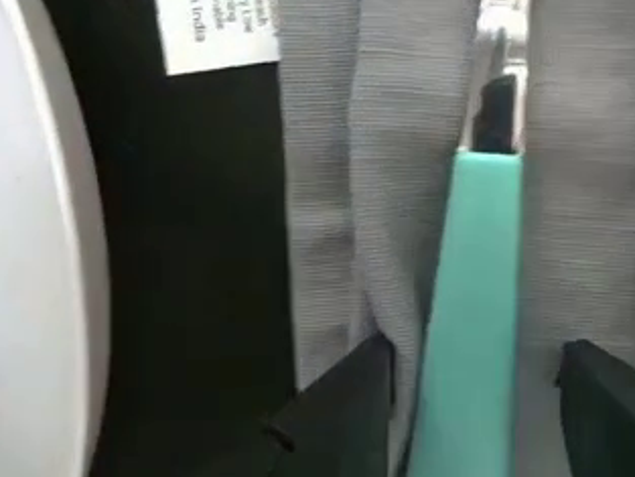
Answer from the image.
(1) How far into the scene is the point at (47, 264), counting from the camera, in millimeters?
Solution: Approx. 124 millimeters
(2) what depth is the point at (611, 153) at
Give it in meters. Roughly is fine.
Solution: Approx. 0.09 meters
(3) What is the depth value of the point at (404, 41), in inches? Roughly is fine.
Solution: Approx. 4 inches
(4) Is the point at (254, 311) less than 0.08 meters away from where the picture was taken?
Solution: No
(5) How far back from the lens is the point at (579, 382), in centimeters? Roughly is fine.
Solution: Approx. 9 centimeters
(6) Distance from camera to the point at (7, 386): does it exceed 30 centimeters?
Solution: No
